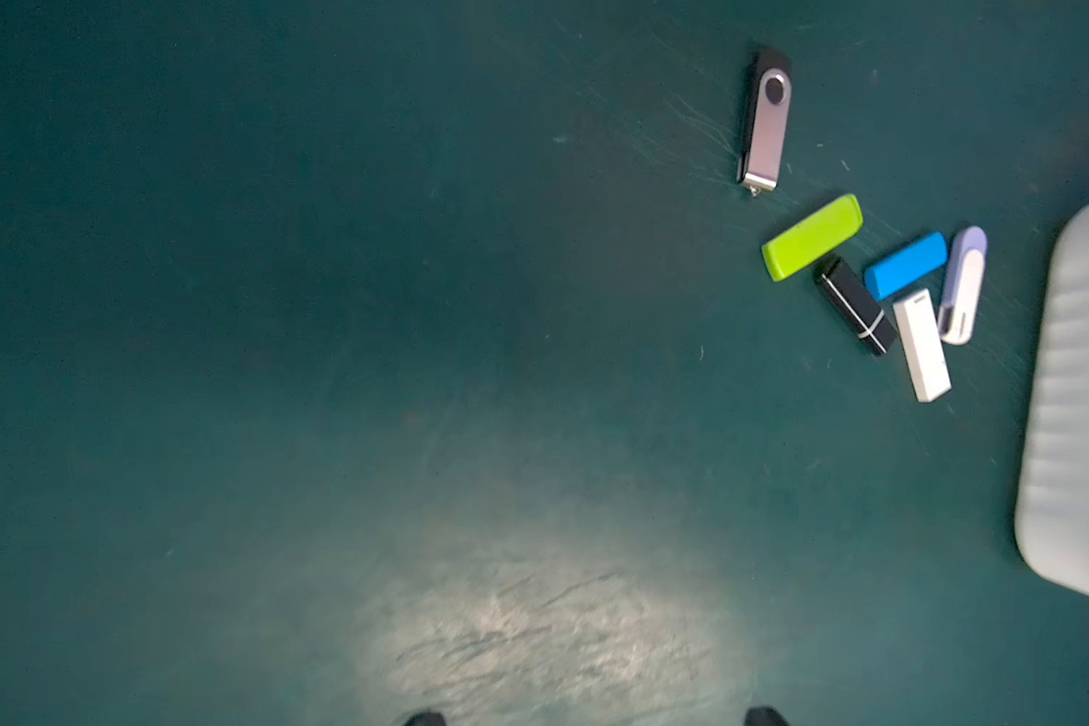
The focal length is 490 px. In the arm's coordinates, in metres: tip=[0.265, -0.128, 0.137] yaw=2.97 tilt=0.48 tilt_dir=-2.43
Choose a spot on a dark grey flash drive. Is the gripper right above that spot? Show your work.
Dark grey flash drive: at (769, 95)
Where the gripper would land: (513, 512)
Offset right in the image ≈ 0.121 m
Offset up in the image ≈ 0.176 m
Image right, in the arm's axes = (cos(yaw), sin(yaw)) = (cos(2.97), sin(2.97)) = (-0.985, 0.171)
Image up, in the arm's axes = (-sin(yaw), cos(yaw)) = (-0.171, -0.985)
Move = offset right × image right + offset up × image up = 0.121 × (-0.985, 0.171) + 0.176 × (-0.171, -0.985) = (-0.149, -0.153) m
New position = tip + move = (0.265, -0.128) + (-0.149, -0.153) = (0.116, -0.281) m
Length of the move = √((-0.149)² + (-0.153)²) = 0.214 m
Lined up (within 0.02 m)? 0.214 ≥ 0.02, so no
